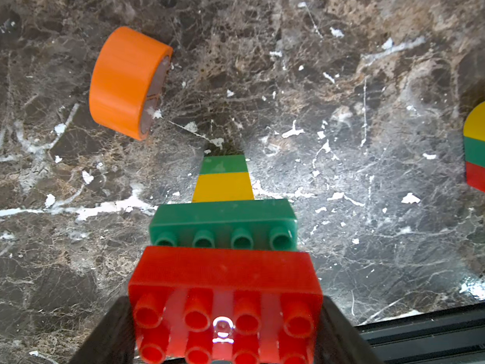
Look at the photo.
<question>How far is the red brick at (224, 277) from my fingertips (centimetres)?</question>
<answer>around 1.7 cm</answer>
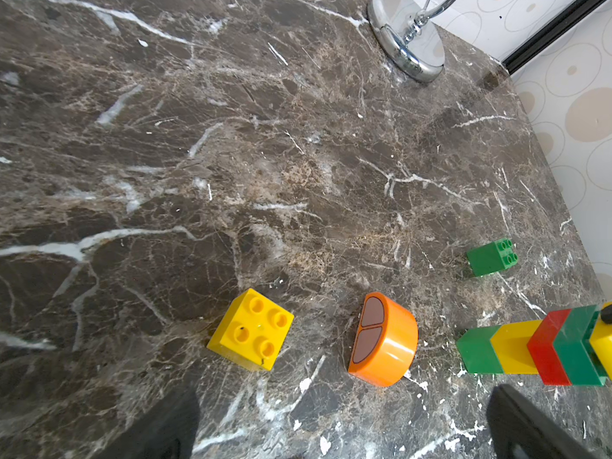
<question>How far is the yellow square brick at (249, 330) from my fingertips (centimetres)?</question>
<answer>around 7.9 cm</answer>
